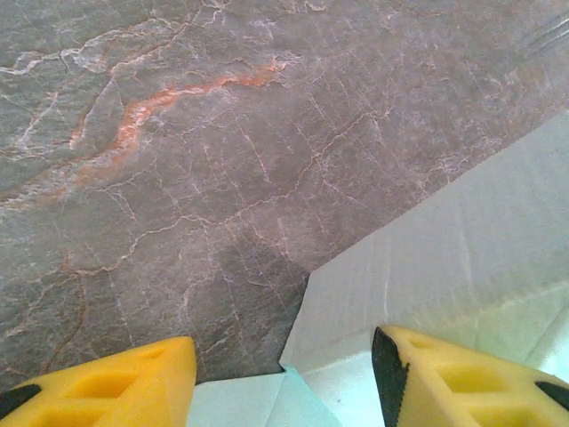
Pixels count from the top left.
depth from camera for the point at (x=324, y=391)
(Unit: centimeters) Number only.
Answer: 11
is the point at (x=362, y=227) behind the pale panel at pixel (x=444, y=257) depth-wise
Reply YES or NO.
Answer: YES
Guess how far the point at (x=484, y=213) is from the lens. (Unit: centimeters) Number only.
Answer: 8
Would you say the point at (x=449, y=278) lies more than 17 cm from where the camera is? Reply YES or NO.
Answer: NO
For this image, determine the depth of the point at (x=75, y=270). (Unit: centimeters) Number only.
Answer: 11
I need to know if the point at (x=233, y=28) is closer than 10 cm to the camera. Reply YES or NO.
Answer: NO
